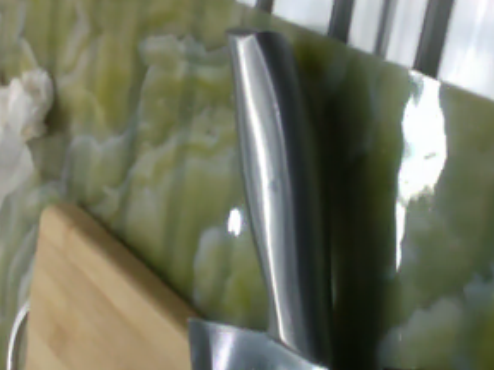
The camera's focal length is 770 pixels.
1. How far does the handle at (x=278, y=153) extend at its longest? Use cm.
I'd say 11.1 cm.
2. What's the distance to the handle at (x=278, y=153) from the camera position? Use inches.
Roughly 10.2 in from the viewpoint.
